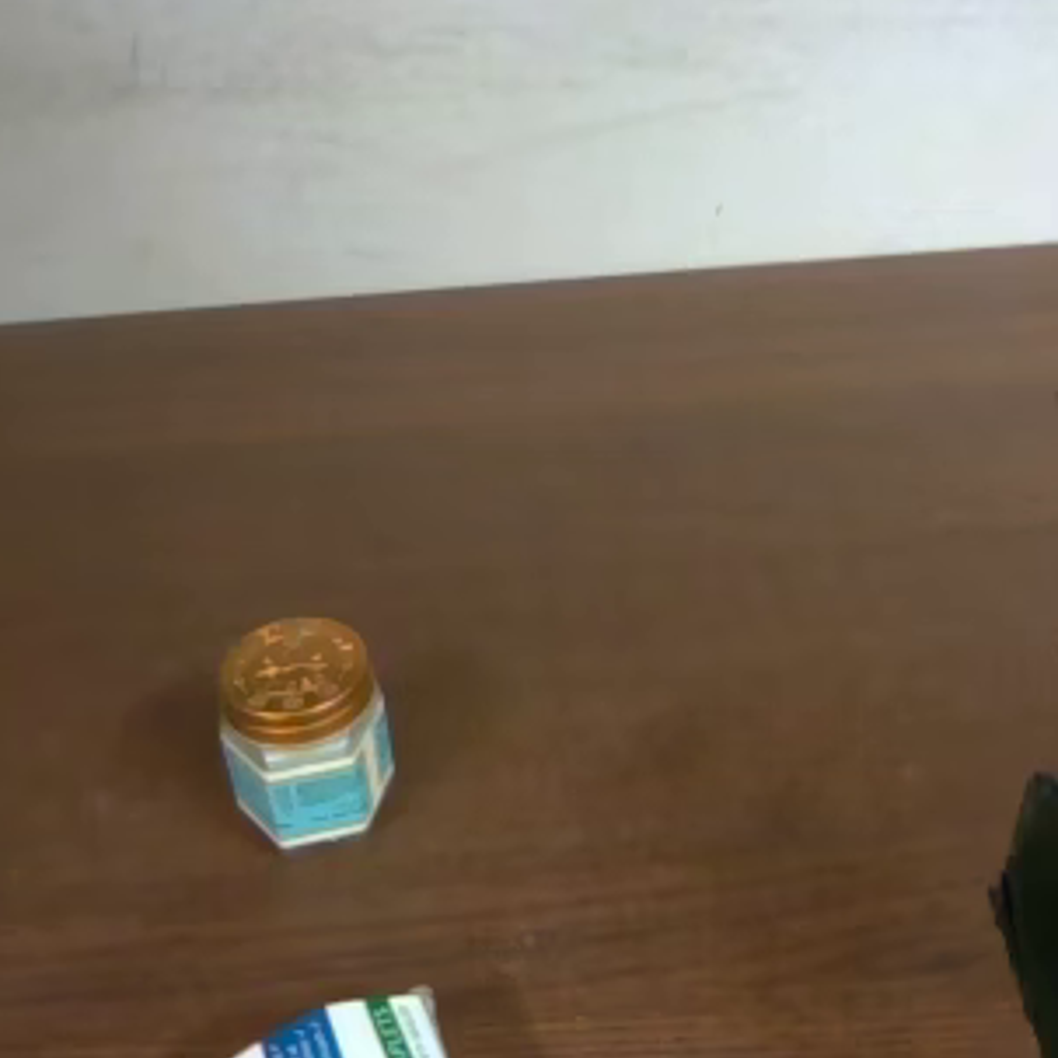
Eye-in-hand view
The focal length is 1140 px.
Is the small jar too wide to fit in a gripper that opens to 4 inches?
A: No B: Yes
-> A
Which horizontal direction must the small jar itself travel to be centred in the picture?
A: left B: right
-> B
